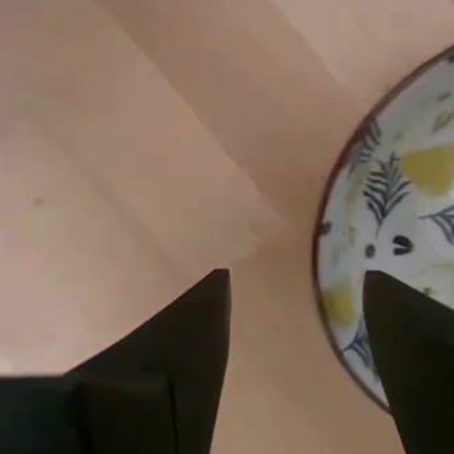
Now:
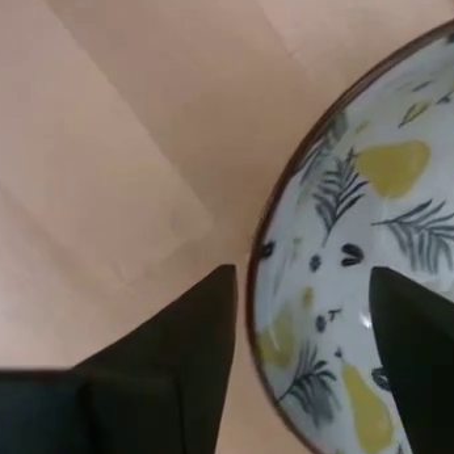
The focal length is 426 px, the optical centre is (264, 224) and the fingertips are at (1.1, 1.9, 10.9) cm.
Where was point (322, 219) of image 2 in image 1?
[373, 214]
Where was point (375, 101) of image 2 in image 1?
[402, 113]
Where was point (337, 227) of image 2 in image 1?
[387, 221]
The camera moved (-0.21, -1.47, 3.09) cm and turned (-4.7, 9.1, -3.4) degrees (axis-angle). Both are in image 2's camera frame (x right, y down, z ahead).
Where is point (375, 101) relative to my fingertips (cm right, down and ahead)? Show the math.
Match in image 1: (402, 113)
Lens distortion: small
Without the rotation = (402, 113) rotated by (4.7, -9.1, 3.4) degrees = (340, 86)
Disparity in x = 340 - 375 = -35 px
Pixels from centre = 340 - 264 = 76 px
Depth = (focal length * move right - pixels from centre * move ahead) / disparity = (426 * (-0.21) - 76 * 3.09) / (-35) = (-89.46 - 234.84) / (-35) = -324.3 / (-35) = 9.3 cm
Right of the camera = (x - centre x) * depth / focal length = (375 - 264) * 9.3 / 426 = 2.4 cm
Down from the camera = (y - centre y) * depth / focal length = (101 - 224) * 9.3 / 426 = -2.7 cm
From the fingertips = (right, down, depth) - fingertips = (2.4, -2.7, 9.3) - (1.1, 1.9, 10.9) = (1.3, -4.6, -1.6) cm
Would the fingertips close on that exact spot? no
